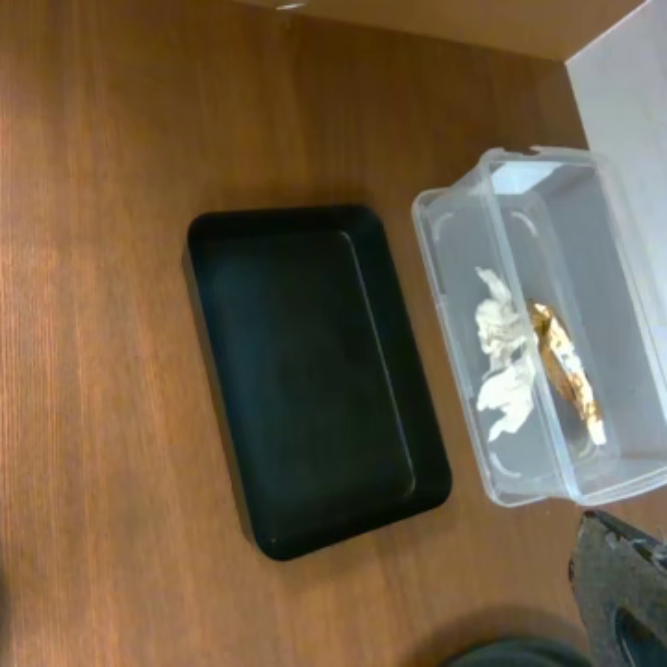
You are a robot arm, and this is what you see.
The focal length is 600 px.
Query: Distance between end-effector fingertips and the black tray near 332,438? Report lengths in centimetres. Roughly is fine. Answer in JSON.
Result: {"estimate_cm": 42}
